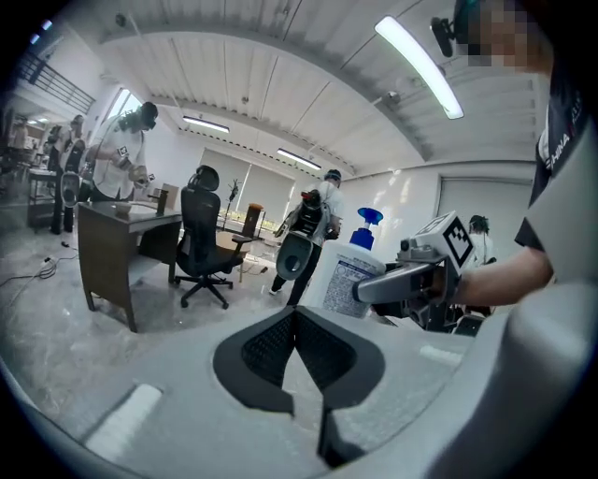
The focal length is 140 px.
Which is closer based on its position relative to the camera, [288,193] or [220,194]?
[220,194]

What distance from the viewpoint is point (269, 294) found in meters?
1.774

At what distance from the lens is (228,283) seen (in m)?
1.509

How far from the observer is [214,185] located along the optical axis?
3.053 feet

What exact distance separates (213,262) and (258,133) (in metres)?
3.623

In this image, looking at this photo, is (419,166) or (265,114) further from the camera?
(265,114)

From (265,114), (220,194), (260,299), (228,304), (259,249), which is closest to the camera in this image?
(228,304)

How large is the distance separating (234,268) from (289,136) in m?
2.990

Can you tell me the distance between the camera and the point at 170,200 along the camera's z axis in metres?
3.255

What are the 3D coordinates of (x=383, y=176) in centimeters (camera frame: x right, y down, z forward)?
(201.4, -142.5, 280.0)

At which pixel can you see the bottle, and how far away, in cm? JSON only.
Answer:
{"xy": [350, 280], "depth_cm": 15.2}

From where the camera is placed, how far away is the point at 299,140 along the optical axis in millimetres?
2883

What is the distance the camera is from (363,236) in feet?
0.577

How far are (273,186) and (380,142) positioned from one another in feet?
12.199

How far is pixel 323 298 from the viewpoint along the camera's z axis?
0.507 ft

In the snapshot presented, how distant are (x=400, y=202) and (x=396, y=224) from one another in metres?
0.442

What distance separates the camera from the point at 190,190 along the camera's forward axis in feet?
2.909

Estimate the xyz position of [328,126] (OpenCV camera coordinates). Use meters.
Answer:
(0.609, -2.106, 2.227)
